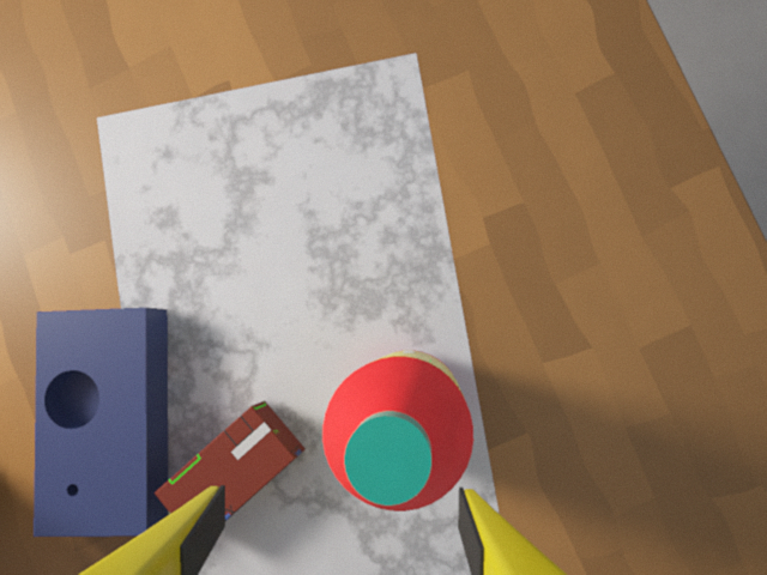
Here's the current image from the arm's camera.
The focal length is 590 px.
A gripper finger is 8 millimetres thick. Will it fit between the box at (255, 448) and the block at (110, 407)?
No.
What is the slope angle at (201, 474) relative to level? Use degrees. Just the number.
0
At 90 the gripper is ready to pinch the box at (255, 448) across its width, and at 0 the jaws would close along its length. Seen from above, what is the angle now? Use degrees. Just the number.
42
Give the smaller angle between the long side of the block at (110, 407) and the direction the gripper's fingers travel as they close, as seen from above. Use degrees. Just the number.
87
